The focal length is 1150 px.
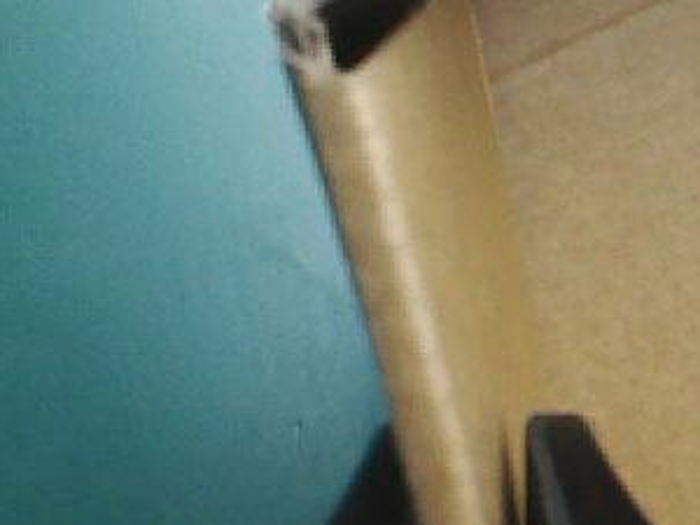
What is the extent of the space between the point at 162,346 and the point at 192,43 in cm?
9.5

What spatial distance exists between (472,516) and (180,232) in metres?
0.262

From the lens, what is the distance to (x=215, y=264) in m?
0.341

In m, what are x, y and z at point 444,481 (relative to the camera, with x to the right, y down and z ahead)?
(0.007, 0.017, 0.090)

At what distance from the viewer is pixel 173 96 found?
35.6 cm

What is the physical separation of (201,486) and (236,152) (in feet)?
0.320

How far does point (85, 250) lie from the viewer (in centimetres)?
34.4

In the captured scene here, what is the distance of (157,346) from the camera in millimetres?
335

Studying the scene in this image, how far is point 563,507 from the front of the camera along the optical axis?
9.6cm

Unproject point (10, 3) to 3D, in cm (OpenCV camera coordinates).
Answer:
(-10.3, -8.0, 36.6)

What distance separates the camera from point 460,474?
9.0cm

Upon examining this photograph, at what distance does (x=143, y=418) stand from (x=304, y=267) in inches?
2.39

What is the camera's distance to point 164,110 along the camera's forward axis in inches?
13.97

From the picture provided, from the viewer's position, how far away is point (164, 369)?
0.333 metres

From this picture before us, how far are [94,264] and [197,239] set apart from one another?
0.029 metres

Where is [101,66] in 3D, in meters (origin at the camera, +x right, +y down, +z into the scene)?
(-0.075, -0.060, 0.359)

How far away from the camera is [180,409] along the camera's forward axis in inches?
12.98
